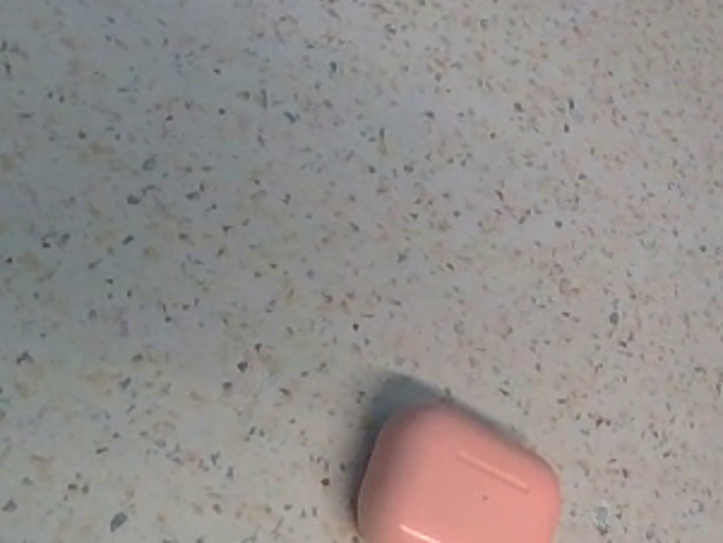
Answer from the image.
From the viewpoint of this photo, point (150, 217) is 260 millimetres away.
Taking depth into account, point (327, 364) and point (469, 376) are 48 millimetres apart.
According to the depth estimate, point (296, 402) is 262 millimetres from the camera.
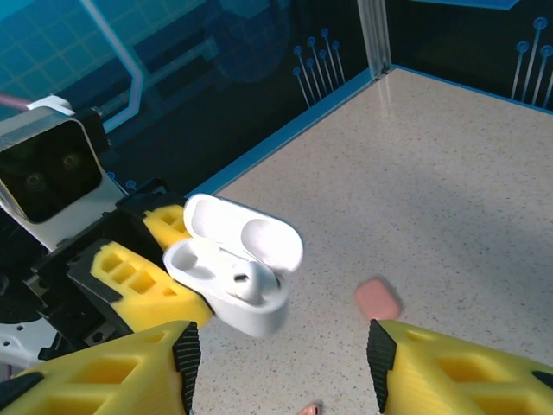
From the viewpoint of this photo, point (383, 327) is 82 millimetres away.
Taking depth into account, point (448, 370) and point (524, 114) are 651 millimetres apart.
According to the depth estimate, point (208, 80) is 663 millimetres from the camera.
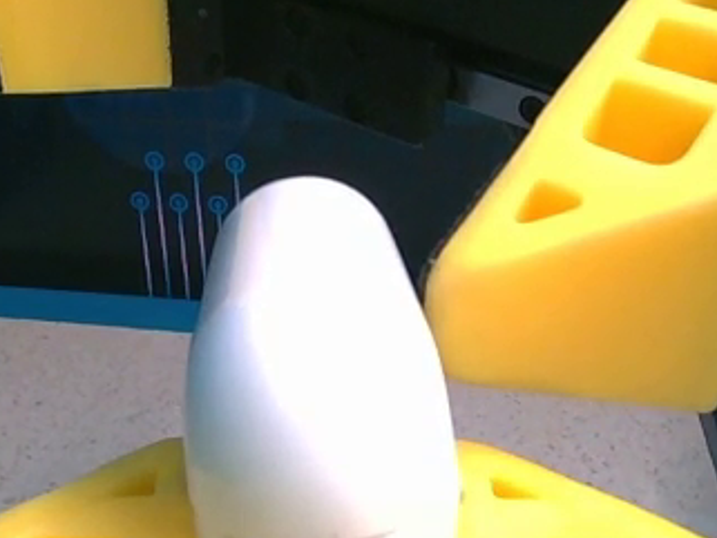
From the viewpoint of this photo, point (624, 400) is 97 millimetres away.
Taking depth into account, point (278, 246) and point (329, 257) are 6 millimetres apart.
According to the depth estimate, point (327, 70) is 181 millimetres from the camera.
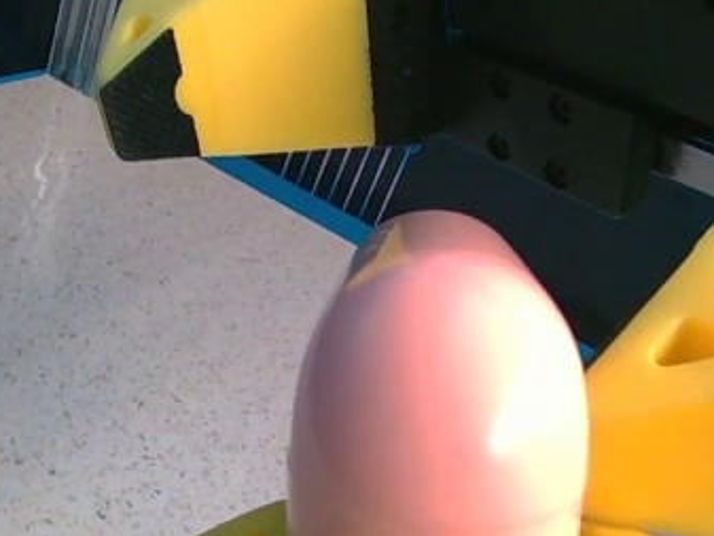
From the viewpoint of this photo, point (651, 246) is 731 millimetres away.
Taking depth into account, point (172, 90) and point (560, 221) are 657 millimetres apart.
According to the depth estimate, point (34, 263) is 580 millimetres from the camera.
